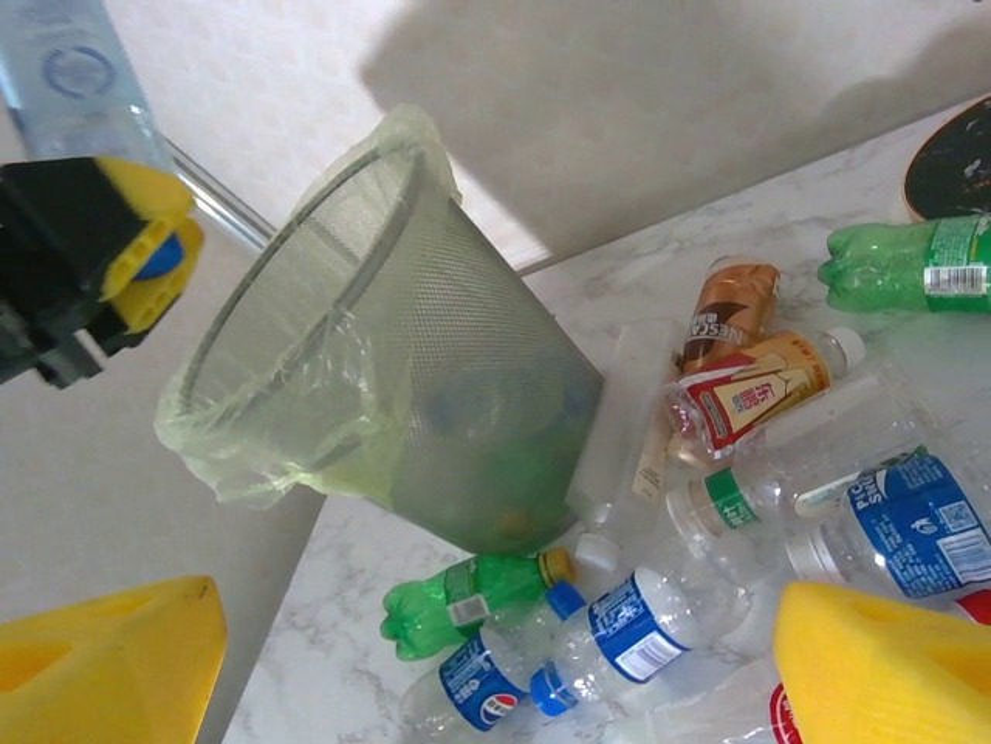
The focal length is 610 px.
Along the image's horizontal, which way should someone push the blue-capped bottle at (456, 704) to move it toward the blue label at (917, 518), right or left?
Right.
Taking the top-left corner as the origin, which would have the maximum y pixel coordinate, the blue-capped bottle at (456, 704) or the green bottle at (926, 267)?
The blue-capped bottle.
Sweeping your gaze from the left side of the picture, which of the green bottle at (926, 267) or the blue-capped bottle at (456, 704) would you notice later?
The green bottle.
